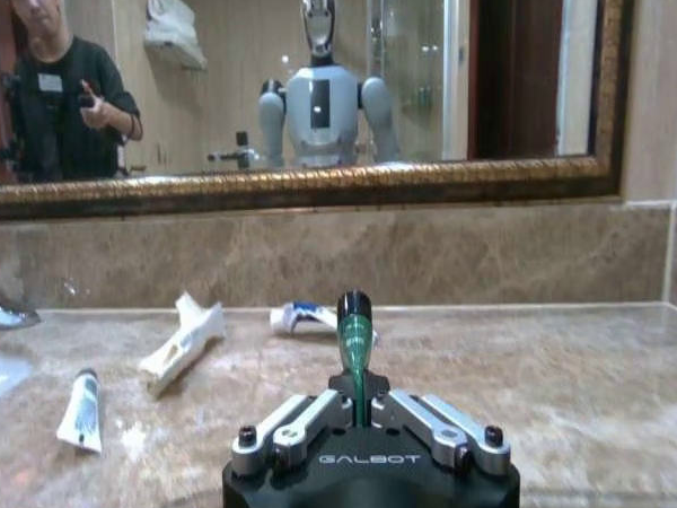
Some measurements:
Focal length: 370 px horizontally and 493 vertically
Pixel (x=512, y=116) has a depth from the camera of 1.49 m.
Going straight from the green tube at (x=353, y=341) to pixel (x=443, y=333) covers 0.32 m.
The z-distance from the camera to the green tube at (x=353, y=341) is 0.23 m.
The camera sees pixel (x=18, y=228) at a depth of 0.67 m.
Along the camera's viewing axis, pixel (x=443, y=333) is 0.51 m out.
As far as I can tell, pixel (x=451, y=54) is 2.10 m from the camera.
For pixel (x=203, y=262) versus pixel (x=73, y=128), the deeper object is pixel (x=73, y=128).
